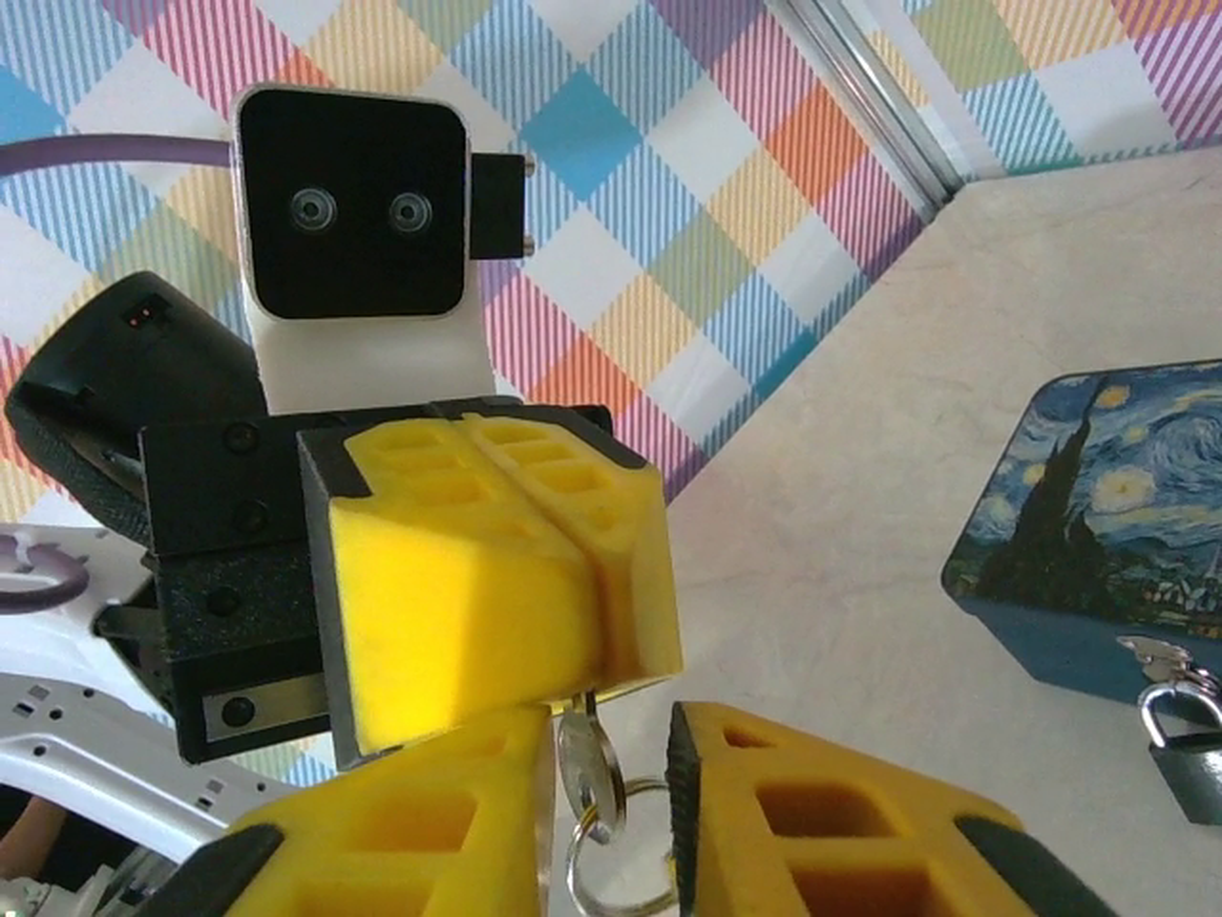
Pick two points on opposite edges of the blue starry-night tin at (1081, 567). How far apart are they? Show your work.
Real span ≈ 14.2 cm
Endpoints: (1081, 375), (1081, 690)
Span in pixels = 690 − 375 = 315 px
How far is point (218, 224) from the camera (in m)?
0.639
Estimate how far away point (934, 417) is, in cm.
53.0
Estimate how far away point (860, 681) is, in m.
0.423
